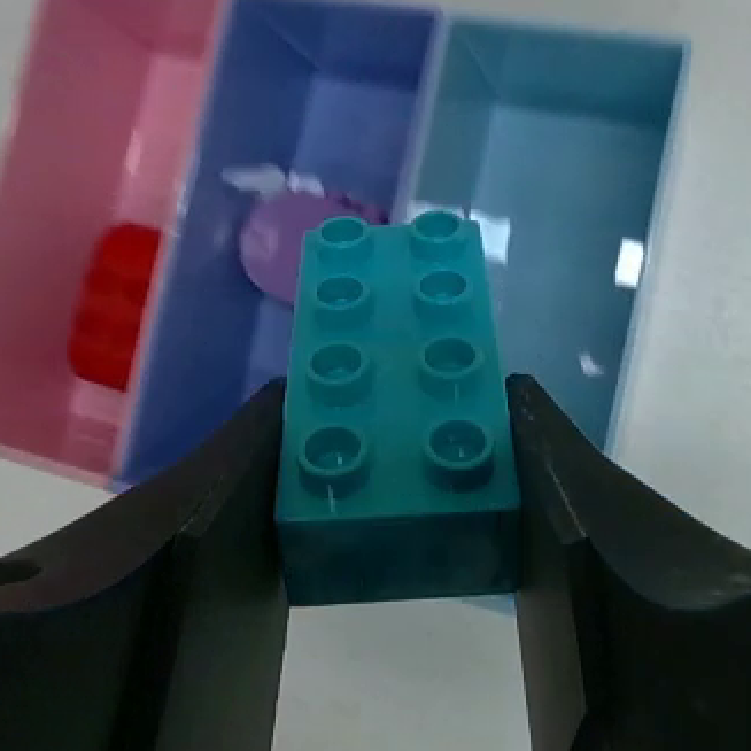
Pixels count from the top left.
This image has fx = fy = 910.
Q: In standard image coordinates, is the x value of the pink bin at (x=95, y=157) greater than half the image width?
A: No.
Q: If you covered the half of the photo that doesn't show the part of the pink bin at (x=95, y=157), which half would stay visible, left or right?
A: Left.
